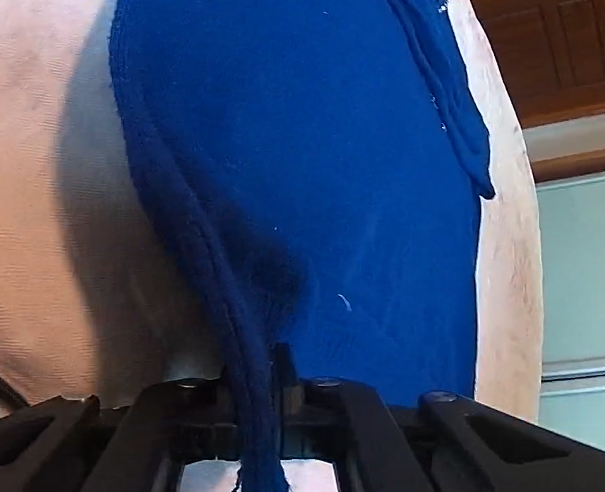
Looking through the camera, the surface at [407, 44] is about 0.393 metres away.
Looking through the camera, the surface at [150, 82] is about 0.146 metres away.
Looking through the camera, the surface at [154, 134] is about 0.137 metres away.
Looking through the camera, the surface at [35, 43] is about 0.115 metres away.
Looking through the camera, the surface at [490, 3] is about 2.261 metres away.
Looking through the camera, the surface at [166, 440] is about 0.080 metres away.
